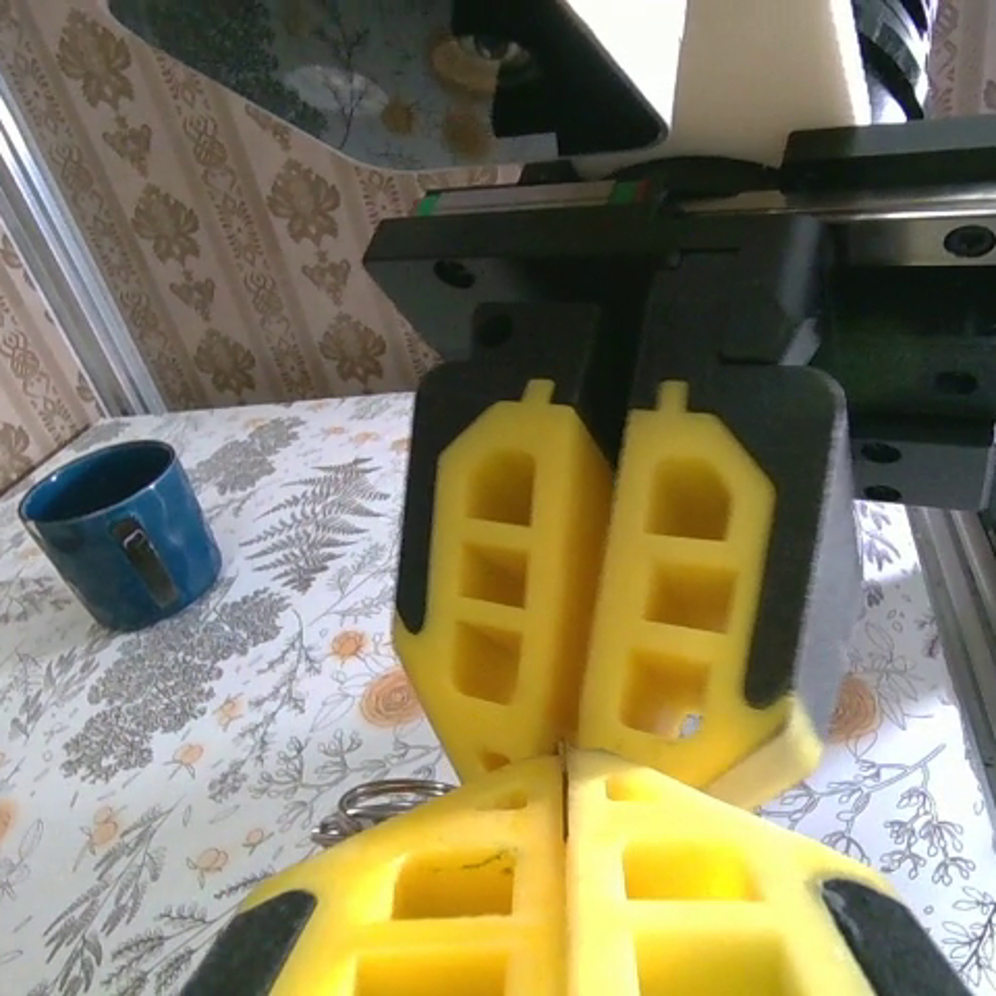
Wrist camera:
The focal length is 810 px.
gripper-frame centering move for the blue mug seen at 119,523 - 0.240 meters left; 0.132 meters down
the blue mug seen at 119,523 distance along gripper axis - 0.319 meters
